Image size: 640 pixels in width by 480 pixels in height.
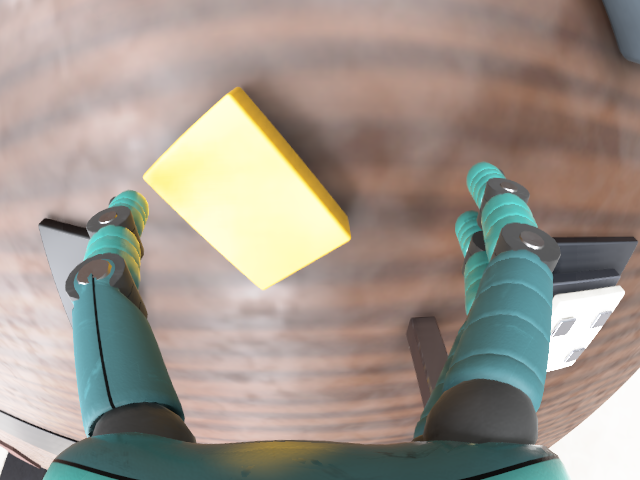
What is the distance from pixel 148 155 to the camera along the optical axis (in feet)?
0.502

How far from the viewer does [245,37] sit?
0.403 ft

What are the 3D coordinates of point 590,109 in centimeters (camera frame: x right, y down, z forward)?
(16.1, -7.8, 13.7)

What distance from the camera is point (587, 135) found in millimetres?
147

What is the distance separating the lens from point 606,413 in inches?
87.13

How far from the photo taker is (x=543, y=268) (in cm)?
6.4

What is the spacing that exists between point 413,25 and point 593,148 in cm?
14.1

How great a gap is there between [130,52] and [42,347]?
342 millimetres

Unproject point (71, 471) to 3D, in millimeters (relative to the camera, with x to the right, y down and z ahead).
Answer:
(-33, 31, 27)

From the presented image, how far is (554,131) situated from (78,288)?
226 mm

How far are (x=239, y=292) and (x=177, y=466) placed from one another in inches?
7.24

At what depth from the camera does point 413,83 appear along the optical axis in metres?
0.137

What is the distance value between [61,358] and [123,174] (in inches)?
10.92

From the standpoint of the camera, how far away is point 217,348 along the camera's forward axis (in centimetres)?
24.7

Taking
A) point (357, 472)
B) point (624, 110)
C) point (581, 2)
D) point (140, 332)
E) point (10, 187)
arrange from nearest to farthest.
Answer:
point (357, 472) → point (140, 332) → point (581, 2) → point (624, 110) → point (10, 187)

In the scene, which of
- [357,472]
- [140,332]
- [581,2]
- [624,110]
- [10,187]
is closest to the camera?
[357,472]

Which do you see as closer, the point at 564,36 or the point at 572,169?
the point at 564,36

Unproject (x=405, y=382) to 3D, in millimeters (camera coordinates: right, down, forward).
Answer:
(82, 137, 287)

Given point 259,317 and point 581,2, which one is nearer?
point 581,2

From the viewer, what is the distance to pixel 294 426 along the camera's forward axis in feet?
1.124

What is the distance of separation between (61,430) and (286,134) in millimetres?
768

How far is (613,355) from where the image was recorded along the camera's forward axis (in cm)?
32.0

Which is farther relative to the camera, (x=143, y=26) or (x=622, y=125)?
(x=622, y=125)
